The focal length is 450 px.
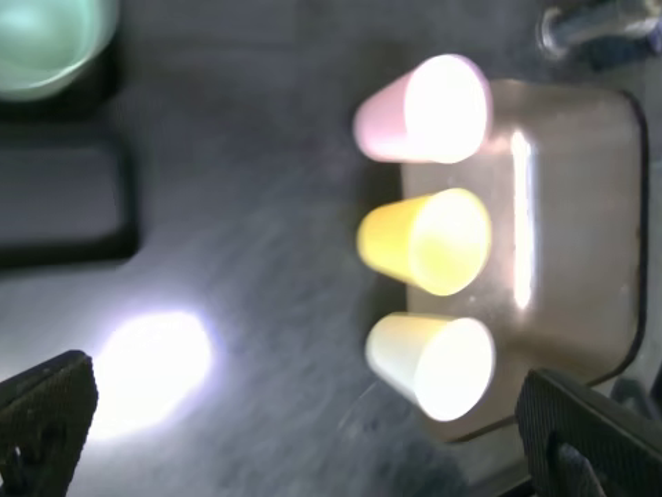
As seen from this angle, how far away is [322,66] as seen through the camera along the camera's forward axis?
375 mm

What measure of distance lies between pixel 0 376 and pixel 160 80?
218mm

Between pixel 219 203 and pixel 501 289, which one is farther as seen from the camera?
pixel 501 289

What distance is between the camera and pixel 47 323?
0.267 meters

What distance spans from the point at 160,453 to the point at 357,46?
366 mm

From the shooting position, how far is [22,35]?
0.241 meters

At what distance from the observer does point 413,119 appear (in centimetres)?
32.5

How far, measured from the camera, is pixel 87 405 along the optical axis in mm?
92

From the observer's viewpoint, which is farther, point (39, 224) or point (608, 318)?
point (608, 318)

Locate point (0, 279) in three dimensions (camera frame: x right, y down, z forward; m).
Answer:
(-0.202, 0.019, 0.252)

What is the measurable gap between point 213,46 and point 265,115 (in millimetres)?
62

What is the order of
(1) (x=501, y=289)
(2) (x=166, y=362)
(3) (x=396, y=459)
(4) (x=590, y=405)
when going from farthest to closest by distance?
(1) (x=501, y=289) → (3) (x=396, y=459) → (2) (x=166, y=362) → (4) (x=590, y=405)

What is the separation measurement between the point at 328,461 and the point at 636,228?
0.549 meters

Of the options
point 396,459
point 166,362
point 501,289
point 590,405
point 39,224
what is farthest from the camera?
point 501,289

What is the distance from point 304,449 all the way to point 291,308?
0.121 m

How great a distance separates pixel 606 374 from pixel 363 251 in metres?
0.435

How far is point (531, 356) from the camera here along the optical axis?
0.543 m

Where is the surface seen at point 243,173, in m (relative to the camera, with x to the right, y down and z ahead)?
(-0.068, -0.058, 0.339)

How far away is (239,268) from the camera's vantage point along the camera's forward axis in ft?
1.116

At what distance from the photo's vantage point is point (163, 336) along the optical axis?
1.013 ft

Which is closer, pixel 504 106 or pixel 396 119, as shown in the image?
pixel 396 119

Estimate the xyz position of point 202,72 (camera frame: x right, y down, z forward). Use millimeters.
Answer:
(-94, -128, 316)

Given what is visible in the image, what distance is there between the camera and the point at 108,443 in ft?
0.950
